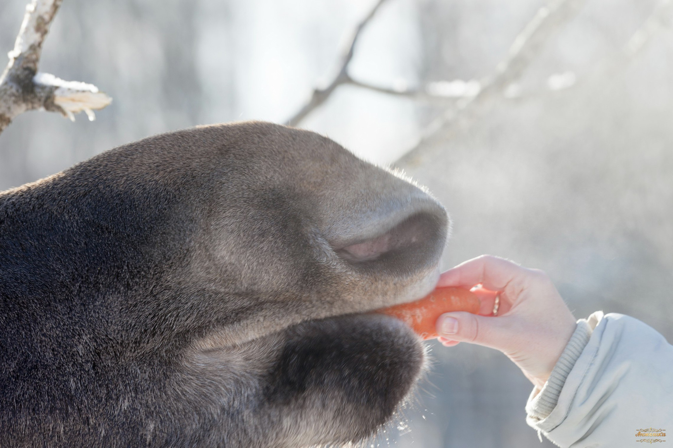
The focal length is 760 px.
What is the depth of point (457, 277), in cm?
57.4
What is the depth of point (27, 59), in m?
0.61
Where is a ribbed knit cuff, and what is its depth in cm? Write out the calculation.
Pixel: (559, 372)
Opposite edges: (533, 418), (589, 323)
Size in pixels = √((589 − 533)² + (418 − 323)²) = 110 px
Real size ≈ 8.0 cm
Depth = focal length × real size ÷ size in pixels = 760 × 8.0 ÷ 110 = 55.3 cm
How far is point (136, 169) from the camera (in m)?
0.45
